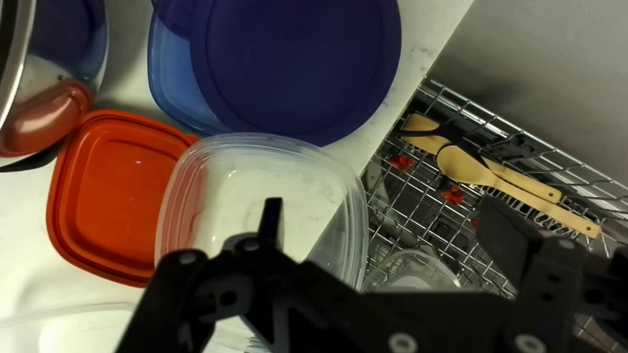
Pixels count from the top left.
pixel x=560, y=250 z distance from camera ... 11.3 cm
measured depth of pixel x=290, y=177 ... 34.1 cm
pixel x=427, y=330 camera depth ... 8.0 cm
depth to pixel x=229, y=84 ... 33.4 cm
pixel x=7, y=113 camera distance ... 24.0 cm
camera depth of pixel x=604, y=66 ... 49.3 cm
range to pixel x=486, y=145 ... 62.7 cm
